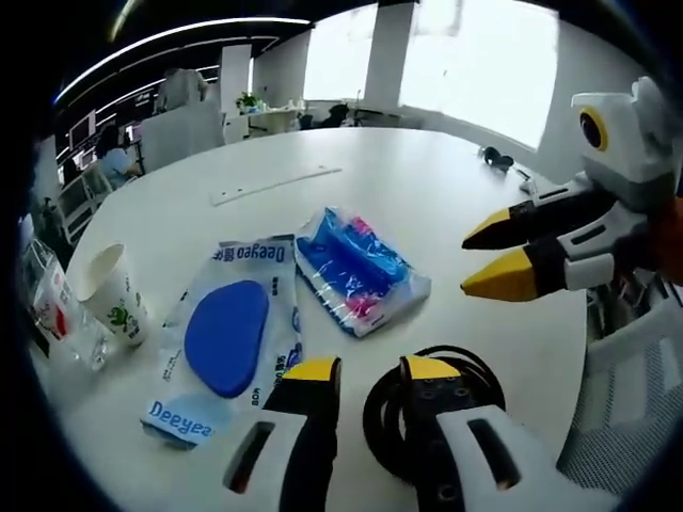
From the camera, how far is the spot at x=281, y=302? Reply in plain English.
The camera is 19.1 centimeters from the spot at x=281, y=302.
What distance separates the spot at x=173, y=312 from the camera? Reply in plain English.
Roughly 15.4 centimeters.
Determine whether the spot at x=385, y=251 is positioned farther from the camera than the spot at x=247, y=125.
no
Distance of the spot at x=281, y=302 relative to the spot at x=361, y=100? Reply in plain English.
About 332.1 centimeters.
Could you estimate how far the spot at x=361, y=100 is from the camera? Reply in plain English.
The spot at x=361, y=100 sits about 258.2 centimeters away.
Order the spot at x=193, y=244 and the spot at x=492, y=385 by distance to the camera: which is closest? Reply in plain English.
It's the spot at x=492, y=385.
